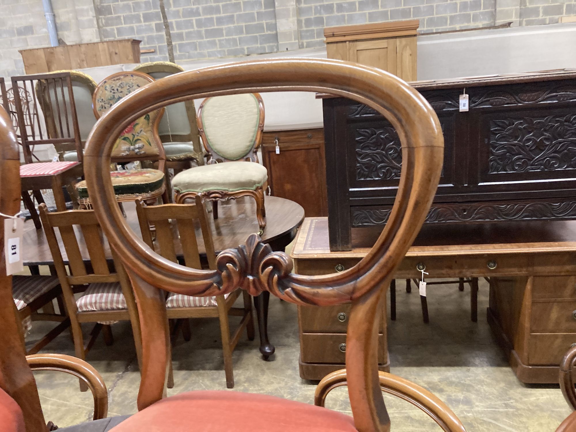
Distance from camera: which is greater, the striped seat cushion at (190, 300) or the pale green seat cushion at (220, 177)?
pale green seat cushion
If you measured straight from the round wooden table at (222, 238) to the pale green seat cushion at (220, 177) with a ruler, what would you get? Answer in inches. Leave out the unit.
13.4
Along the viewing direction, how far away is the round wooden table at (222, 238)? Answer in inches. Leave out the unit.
117.7
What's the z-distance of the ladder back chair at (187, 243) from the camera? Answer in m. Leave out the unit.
2.457
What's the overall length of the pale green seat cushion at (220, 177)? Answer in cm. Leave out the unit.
53.7
